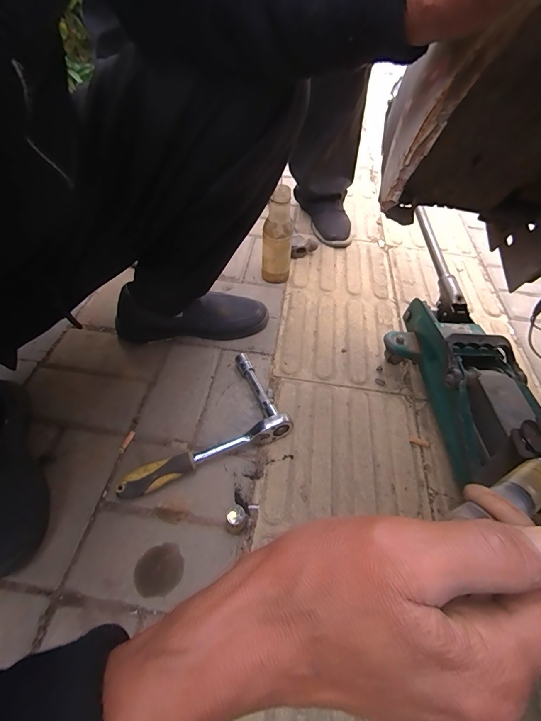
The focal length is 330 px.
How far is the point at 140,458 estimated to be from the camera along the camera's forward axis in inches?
19.01

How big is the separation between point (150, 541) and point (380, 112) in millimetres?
1512

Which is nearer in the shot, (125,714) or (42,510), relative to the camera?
(125,714)

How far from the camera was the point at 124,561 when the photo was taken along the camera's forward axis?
0.400 metres

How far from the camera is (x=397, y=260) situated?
2.831 feet

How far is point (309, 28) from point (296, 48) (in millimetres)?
24

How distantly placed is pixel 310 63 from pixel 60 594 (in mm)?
560

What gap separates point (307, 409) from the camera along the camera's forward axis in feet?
1.816

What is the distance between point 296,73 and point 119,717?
374 mm

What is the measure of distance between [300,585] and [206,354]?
20.48 inches

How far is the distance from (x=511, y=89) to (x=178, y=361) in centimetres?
52.7

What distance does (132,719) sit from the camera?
0.103 m

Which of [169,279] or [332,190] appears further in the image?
[332,190]

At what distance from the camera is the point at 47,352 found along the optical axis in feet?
1.983

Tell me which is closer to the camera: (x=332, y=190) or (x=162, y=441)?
(x=162, y=441)

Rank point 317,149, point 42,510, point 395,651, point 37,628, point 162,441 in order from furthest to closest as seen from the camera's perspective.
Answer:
point 317,149 > point 162,441 > point 42,510 > point 37,628 > point 395,651

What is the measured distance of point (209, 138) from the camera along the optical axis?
0.332 meters

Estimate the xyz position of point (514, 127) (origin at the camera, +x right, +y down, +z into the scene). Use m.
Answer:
(0.194, -0.185, 0.265)

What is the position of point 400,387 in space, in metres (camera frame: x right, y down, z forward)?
(0.231, 0.048, 0.593)

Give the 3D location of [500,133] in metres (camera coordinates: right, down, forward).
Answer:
(0.187, -0.184, 0.271)

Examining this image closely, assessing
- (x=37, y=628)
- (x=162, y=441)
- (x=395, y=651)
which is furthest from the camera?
(x=162, y=441)

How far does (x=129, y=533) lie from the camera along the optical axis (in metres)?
0.420

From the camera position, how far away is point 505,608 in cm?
11.1
